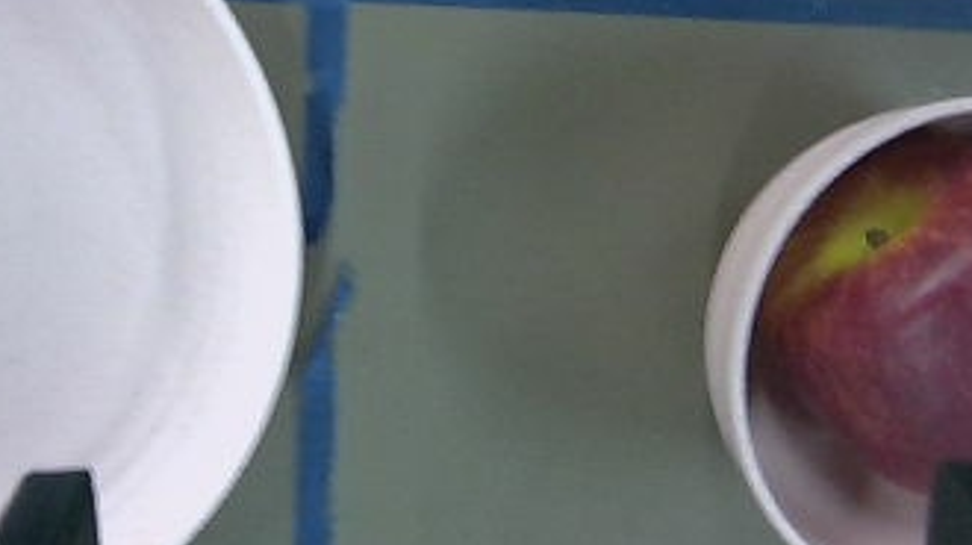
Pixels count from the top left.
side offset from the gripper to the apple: 10.6 cm to the right
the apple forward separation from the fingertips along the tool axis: 15.1 cm
